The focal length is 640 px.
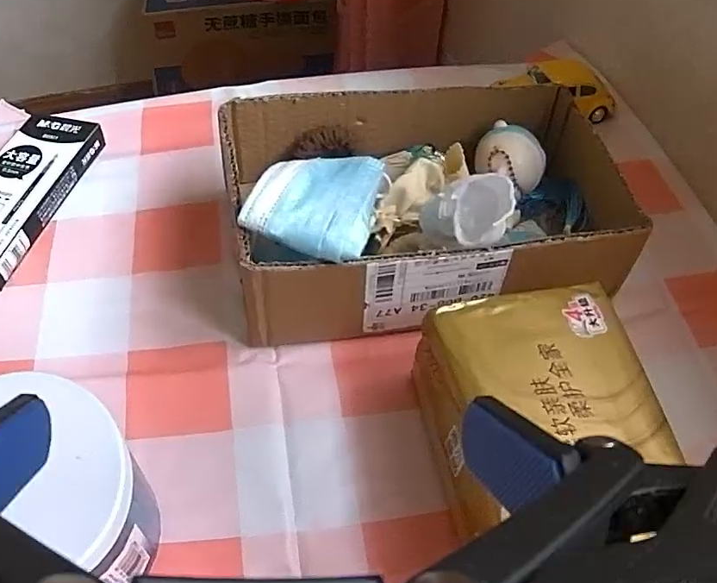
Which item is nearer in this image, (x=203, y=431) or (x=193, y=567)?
(x=193, y=567)

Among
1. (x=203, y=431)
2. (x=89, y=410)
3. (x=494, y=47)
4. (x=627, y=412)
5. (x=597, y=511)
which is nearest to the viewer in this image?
(x=597, y=511)

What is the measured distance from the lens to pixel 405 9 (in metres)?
0.871

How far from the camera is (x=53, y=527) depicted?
0.207m

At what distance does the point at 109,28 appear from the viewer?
1.174m

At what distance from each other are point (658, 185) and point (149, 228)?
0.371m

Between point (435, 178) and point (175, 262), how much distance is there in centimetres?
16.5

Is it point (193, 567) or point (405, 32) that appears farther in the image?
point (405, 32)

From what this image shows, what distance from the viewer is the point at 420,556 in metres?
0.277

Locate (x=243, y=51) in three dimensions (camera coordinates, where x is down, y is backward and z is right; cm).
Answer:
(-41.3, -103.9, -19.1)

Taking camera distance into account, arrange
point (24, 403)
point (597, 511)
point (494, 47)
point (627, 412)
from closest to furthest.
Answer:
point (597, 511) → point (24, 403) → point (627, 412) → point (494, 47)

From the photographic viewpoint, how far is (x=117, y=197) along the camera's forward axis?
1.357 feet

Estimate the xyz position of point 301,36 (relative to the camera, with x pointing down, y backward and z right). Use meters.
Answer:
(-0.434, -1.037, -0.090)

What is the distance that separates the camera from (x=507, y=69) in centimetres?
54.8

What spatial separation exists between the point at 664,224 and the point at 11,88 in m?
1.316

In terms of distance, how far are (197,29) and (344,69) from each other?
0.842 ft

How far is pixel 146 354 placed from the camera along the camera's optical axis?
337 mm

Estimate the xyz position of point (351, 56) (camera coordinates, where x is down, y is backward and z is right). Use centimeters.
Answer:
(-36.4, -95.5, -0.5)

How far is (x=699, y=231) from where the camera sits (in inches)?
16.59

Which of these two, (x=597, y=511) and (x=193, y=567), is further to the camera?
(x=193, y=567)

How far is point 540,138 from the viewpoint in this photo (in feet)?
1.412

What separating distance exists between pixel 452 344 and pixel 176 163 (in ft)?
0.838

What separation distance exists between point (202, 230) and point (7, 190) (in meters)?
0.141
